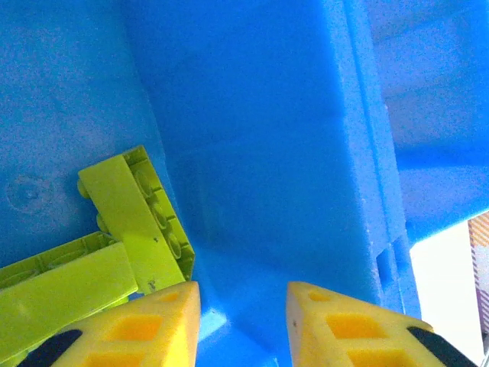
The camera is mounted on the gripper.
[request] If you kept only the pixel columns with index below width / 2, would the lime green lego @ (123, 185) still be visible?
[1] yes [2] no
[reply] [1] yes
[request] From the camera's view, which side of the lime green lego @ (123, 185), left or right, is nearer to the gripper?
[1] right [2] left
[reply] [1] right
